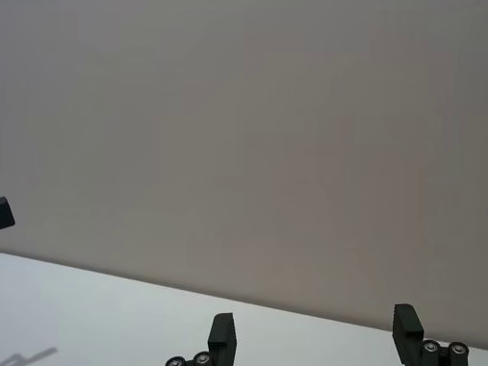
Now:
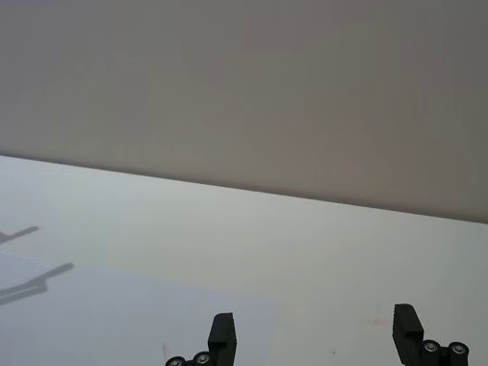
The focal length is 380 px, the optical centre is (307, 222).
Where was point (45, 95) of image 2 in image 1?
[80, 208]
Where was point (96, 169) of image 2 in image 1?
[119, 278]
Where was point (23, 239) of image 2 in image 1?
[40, 364]
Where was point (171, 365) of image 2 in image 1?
on the gripper
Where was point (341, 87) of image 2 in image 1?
[363, 218]
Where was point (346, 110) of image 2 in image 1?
[367, 239]
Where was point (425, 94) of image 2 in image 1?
[447, 229]
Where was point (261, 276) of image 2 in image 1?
out of view
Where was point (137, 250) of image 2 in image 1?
out of view
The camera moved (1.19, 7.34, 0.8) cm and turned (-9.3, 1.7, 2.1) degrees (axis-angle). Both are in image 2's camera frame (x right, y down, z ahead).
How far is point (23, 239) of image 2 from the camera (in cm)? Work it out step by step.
Match in image 1: (40, 364)
Lens distortion: small
Corrected for the turn = (40, 364) rotated by (9.3, -1.7, -2.1) degrees = (40, 309)
Parallax in y = 309 - 239 = 70 px
Pixels from centre = 309 - 222 = 87 px
Depth = (focal length × move down - pixels from centre × move ahead) / parallax = (380 × 7.34 - 87 × 0.8) / 70 = (2789.2 - 69.6) / 70 = 2719.6 / 70 = 38.9 cm
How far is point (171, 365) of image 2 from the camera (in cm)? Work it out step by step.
Match in image 1: it moves with the camera, so can't triangulate
Depth by eye ≈ 14.6 cm
